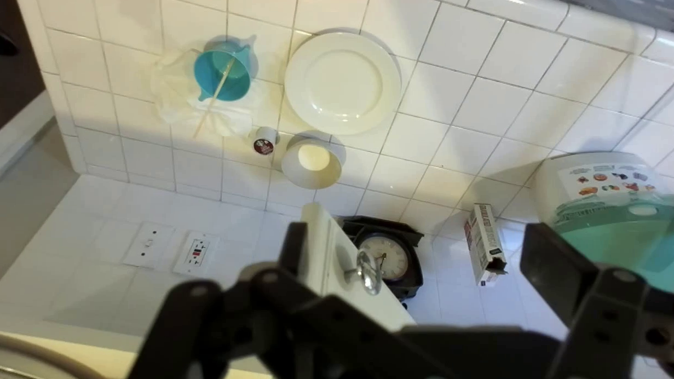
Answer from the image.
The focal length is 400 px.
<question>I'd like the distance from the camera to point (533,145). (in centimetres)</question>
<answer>Estimated at 81.4 cm.</answer>
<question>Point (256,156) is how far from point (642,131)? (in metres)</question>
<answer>Somewhere around 0.776 m.</answer>
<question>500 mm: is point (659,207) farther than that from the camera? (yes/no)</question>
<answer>Yes.</answer>
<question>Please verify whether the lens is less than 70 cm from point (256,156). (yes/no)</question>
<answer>No.</answer>
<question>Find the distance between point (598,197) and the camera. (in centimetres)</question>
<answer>It's roughly 69.1 cm from the lens.</answer>
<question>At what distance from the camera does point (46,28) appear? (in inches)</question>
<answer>Somewhere near 27.9 in.</answer>
